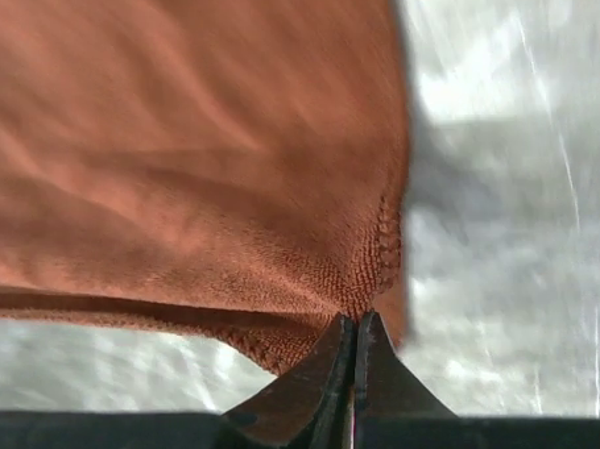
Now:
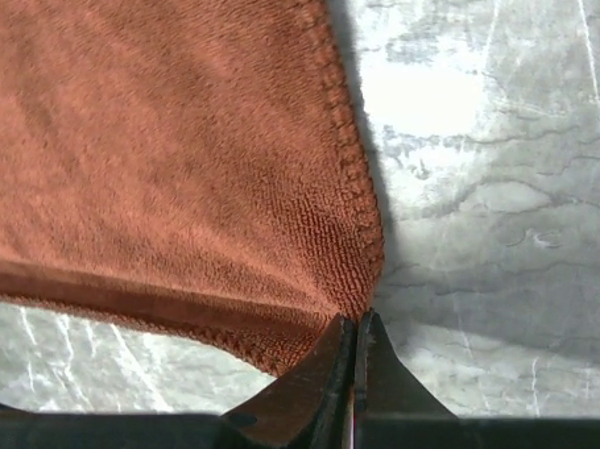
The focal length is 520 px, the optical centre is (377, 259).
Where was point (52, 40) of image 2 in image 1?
[201, 145]
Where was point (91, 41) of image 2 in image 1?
[232, 147]
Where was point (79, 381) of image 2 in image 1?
hidden
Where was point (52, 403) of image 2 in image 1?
hidden
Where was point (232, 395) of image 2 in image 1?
hidden
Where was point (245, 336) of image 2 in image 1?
moved
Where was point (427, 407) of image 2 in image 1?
on the gripper
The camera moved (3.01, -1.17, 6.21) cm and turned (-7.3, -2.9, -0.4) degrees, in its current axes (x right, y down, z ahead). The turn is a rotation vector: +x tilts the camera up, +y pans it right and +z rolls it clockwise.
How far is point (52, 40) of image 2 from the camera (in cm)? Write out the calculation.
In image 1: (201, 145)
Lens distortion: small
With the camera's turn undone = (201, 145) rotated by (7.3, 2.9, 0.4) degrees = (225, 74)
Disparity in x = 225 - 52 = 173 px
Pixels from centre = 225 - 377 = -152 px
Depth = (focal length * move right - pixels from centre * move ahead) / disparity = (520 * 3.01 - (-152) * 6.21) / 173 = (1565.2 - (-943.92)) / 173 = 2509.12 / 173 = 14.5 cm
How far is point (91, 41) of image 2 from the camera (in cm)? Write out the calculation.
In image 1: (232, 147)
Lens distortion: small
With the camera's turn undone = (232, 147) rotated by (7.3, 2.9, 0.4) degrees = (256, 76)
Disparity in x = 256 - 91 = 165 px
Pixels from centre = 256 - 377 = -121 px
Depth = (focal length * move right - pixels from centre * move ahead) / disparity = (520 * 3.01 - (-121) * 6.21) / 165 = (1565.2 - (-751.41)) / 165 = 2316.61 / 165 = 14.0 cm
